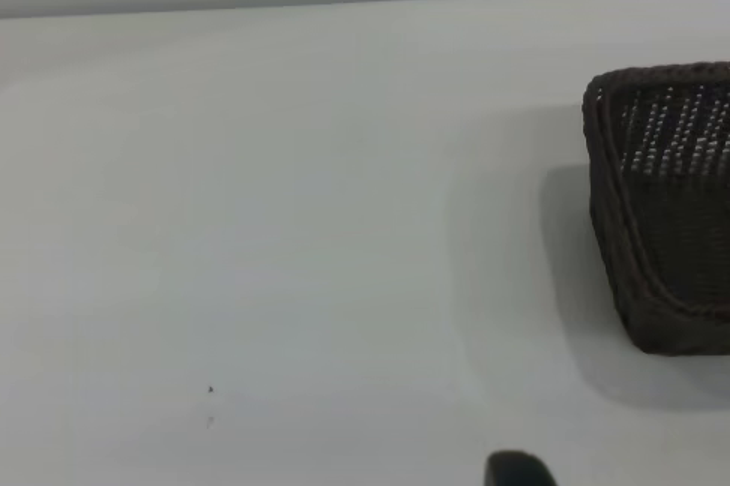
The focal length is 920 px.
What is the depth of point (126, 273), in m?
0.62
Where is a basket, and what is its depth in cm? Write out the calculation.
Position in the image: (699, 147)
Endpoints: (697, 65), (697, 353)
Size in the image = 353 - 65 = 288 px
True size ≈ 18.7 cm
Distance = focal length × true size / size in the image = 920 × 18.7 / 288 = 59.7 cm
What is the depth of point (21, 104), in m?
0.71
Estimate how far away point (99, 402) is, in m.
0.57
